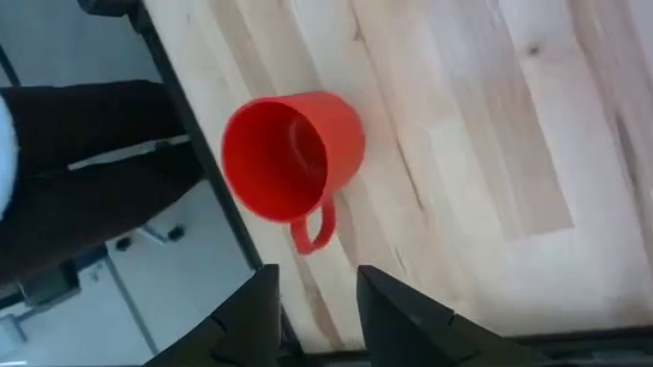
**teleop check: sideways distance from claw to the mug at 294,137 in cm?**
0.8 cm to the left

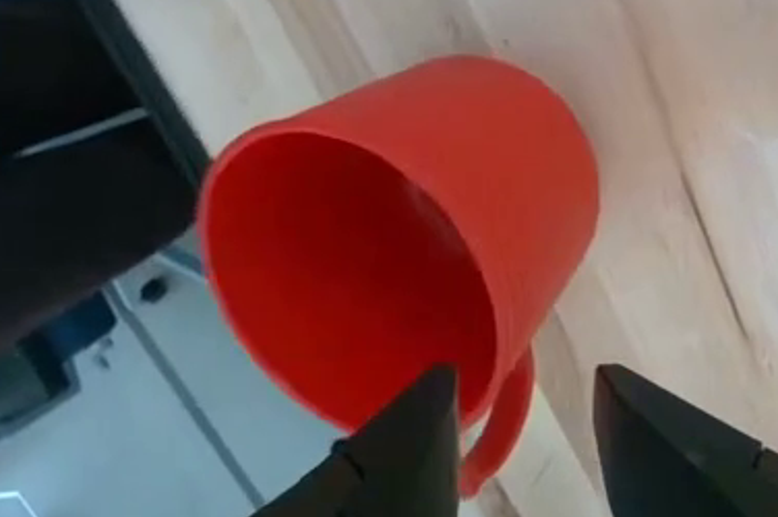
**teleop check: sideways distance from claw to the mug at 402,203 in cm?**
3.7 cm to the left

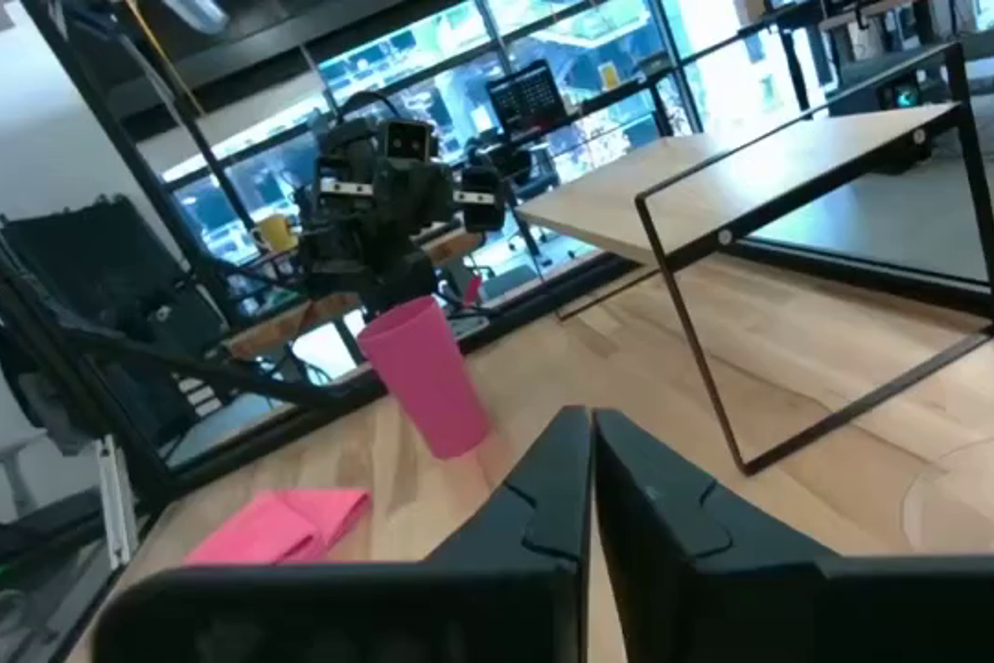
**teleop check: sideways distance from claw to the tall pink-red tumbler at 407,339 in cm?**
12.4 cm to the left

